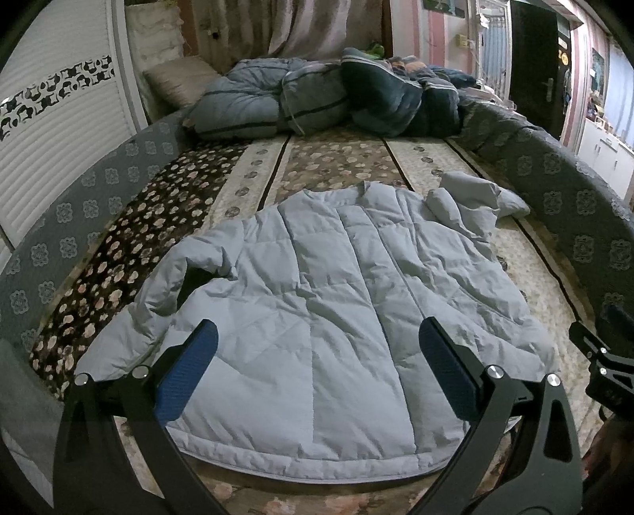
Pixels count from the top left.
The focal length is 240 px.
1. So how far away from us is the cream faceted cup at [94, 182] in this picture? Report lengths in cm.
I'd need a view that shows the cream faceted cup, and this one doesn't.
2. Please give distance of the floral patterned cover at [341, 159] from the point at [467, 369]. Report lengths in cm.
Around 83.7 cm.
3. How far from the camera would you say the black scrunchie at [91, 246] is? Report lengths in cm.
No black scrunchie in view, so I can't say.
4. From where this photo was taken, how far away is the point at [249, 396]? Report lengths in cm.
Around 19.6 cm.
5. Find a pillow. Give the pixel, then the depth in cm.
[178, 79], 117.1 cm
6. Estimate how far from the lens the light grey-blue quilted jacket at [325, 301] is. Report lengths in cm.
Around 35.1 cm.
